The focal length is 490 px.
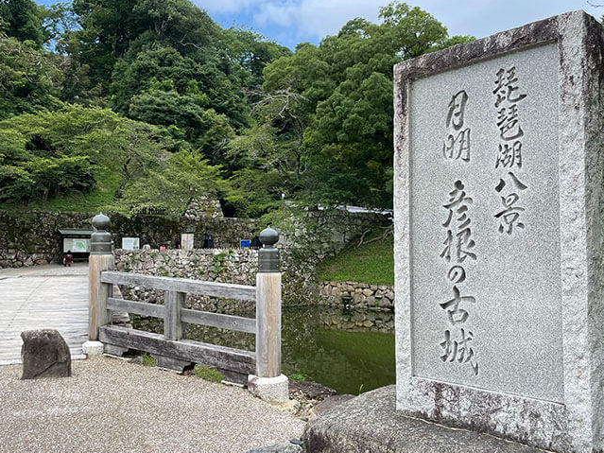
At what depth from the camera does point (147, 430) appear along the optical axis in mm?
3586

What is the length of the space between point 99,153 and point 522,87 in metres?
17.6

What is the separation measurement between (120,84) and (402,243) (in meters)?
27.6

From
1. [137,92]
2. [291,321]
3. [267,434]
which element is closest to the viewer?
[267,434]

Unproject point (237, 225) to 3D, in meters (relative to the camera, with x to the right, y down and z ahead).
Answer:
(-2.68, -0.03, 20.87)

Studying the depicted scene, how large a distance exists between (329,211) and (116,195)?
26.5 ft

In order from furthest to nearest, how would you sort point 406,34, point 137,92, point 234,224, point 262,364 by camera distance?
point 137,92 → point 234,224 → point 406,34 → point 262,364

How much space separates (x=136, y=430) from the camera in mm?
3579

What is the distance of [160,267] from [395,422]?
501 inches

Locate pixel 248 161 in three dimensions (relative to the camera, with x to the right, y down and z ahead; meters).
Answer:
(-2.10, -2.56, 19.53)

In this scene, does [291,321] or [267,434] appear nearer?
[267,434]

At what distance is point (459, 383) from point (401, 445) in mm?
408

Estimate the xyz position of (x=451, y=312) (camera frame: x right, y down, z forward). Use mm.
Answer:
(695, 400, 2240)

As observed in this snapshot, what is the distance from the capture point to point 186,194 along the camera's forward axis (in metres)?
17.6

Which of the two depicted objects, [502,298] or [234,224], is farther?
[234,224]

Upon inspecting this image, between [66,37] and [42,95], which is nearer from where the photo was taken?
[42,95]

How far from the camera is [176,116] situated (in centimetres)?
2316

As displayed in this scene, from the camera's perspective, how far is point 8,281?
1247 centimetres

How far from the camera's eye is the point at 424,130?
240 cm

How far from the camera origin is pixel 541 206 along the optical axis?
6.44 ft

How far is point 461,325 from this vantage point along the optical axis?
2205mm

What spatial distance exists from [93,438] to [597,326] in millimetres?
3200

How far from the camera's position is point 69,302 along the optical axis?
930cm
